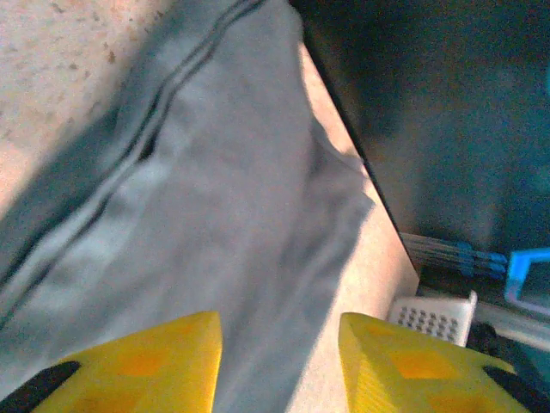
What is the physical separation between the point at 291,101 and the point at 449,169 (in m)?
0.164

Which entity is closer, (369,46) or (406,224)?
(369,46)

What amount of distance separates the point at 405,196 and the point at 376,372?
1.114ft

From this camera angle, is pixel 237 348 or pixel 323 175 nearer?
pixel 237 348

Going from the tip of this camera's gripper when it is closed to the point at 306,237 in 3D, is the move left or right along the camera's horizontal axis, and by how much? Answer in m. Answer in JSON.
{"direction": "right", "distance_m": 0.024}

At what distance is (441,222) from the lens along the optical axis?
0.396 metres

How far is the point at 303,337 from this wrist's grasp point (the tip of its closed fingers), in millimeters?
224

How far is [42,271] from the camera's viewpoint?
123mm

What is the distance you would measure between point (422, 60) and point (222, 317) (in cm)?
20.3

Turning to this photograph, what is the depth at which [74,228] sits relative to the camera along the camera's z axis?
5.09 inches

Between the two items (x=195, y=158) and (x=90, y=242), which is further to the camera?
(x=195, y=158)

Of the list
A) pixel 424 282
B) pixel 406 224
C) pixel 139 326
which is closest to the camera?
pixel 139 326

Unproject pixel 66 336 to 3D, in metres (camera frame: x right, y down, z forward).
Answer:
(-0.084, 0.053, 0.133)

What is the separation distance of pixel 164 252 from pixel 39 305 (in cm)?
5.5

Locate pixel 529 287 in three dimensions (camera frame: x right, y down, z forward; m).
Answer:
(0.361, 0.116, 0.469)

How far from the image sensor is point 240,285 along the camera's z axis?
215 mm

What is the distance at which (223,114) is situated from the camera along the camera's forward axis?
181 millimetres

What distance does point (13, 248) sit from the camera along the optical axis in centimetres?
11.4

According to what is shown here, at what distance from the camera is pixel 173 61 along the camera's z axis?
15.1 cm

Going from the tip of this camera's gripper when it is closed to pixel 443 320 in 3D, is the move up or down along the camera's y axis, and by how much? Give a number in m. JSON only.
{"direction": "down", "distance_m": 0.121}

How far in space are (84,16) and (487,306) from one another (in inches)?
28.52

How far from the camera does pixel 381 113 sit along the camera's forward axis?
0.265m

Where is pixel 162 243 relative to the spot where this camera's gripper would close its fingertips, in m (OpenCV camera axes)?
(-0.056, -0.016, 0.070)

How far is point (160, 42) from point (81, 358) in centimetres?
12.9

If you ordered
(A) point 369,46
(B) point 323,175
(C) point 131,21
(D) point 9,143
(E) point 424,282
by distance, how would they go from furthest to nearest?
(E) point 424,282, (B) point 323,175, (A) point 369,46, (C) point 131,21, (D) point 9,143

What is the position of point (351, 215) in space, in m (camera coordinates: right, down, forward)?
(0.077, 0.010, 0.337)

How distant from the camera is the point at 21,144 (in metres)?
0.111
